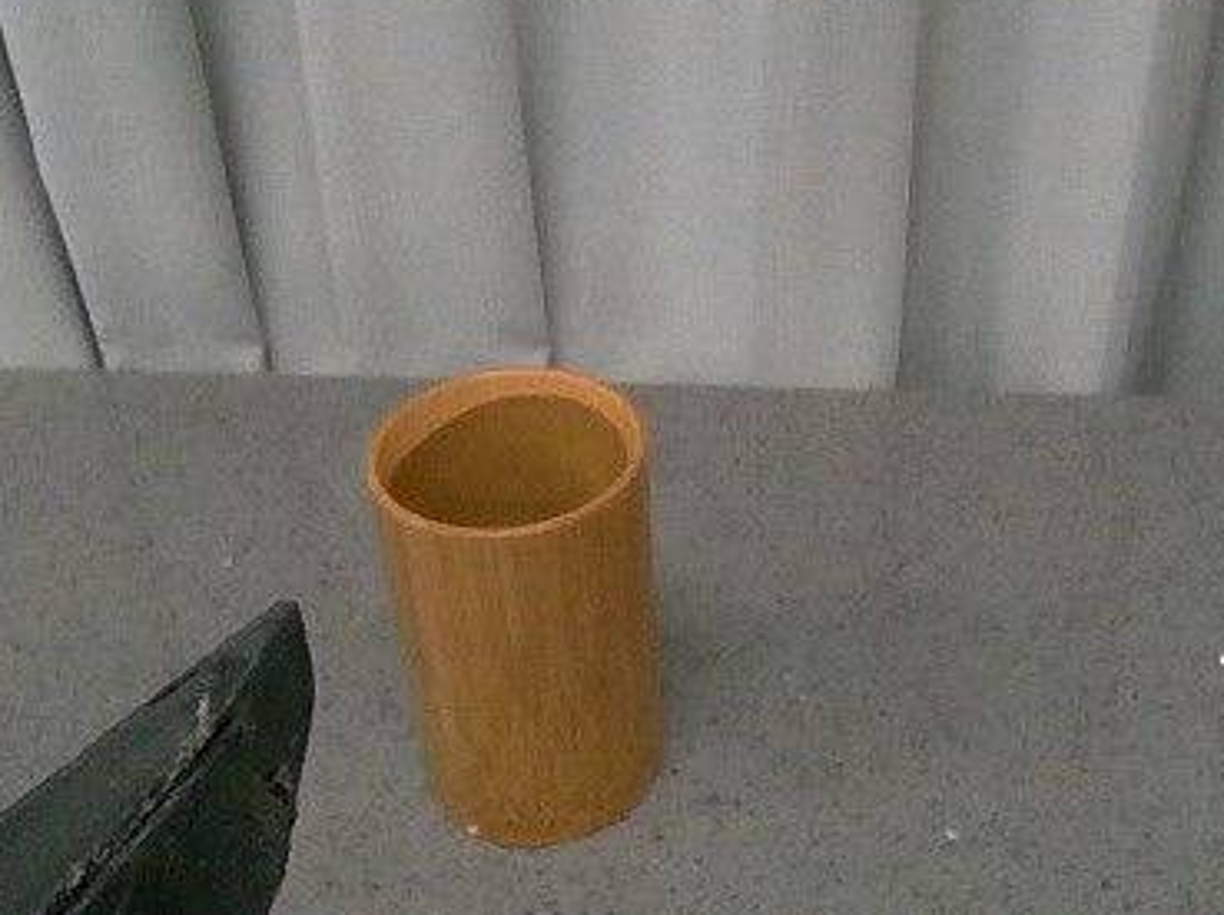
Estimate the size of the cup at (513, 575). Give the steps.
Physical size ~ 14.8 cm
Edge pixels: (500, 373), (532, 842)
Apparent size = sqrt((532 - 500)**2 + (842 - 373)**2) = 470 px
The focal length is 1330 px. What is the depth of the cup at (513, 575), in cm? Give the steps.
Depth = focal length * physical size / apparent size = 1330 * 14.8 / 470 = 41.9 cm
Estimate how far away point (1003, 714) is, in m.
0.467
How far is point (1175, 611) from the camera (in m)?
0.513
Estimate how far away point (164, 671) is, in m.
0.486
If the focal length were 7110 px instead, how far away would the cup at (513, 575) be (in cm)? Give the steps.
Depth = focal length * physical size / apparent size = 7110 * 14.8 / 470 = 223.9 cm
